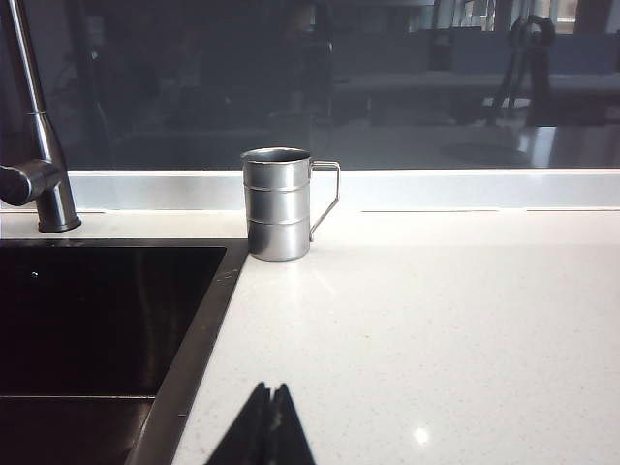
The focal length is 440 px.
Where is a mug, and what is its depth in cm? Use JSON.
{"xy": [276, 203], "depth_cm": 43.7}
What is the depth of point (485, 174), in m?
0.593
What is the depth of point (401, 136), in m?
0.599
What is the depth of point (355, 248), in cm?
49.3
